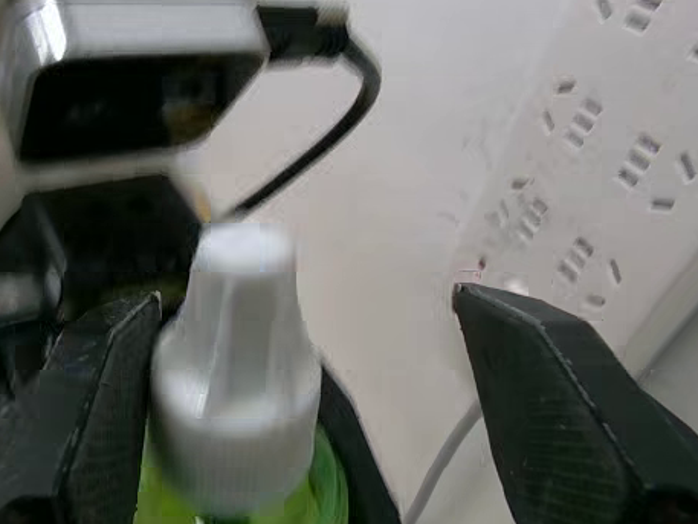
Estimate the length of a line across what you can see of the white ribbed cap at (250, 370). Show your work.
Real size ≈ 2.5 cm
Edge pixels: (151, 365), (320, 375)
Apparent size = sqrt((320 - 151)^2 + (375 - 365)^2) = 169 px
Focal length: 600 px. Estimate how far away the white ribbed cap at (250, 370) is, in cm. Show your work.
Distance = focal length * real size / apparent size = 600 * 2.5 / 169 = 8.9 cm
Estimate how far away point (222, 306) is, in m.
0.081
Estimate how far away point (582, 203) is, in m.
0.216
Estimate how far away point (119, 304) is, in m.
0.095
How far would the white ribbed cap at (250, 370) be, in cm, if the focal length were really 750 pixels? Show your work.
Distance = focal length * real size / apparent size = 750 * 2.5 / 169 = 11.1 cm
